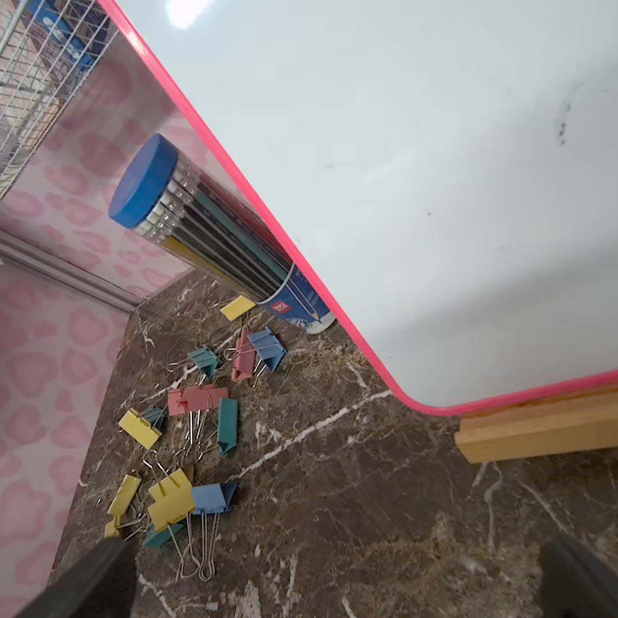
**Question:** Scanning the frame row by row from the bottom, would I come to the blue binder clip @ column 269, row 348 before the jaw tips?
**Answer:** No.

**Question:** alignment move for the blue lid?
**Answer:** Left by 12.4 cm, up by 4.2 cm.

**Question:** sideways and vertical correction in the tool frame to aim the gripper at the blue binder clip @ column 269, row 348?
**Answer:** Left by 6.7 cm, down by 13.6 cm.

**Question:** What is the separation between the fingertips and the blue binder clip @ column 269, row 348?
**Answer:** ~35.6 cm.

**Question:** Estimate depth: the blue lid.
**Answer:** ~28.3 cm.

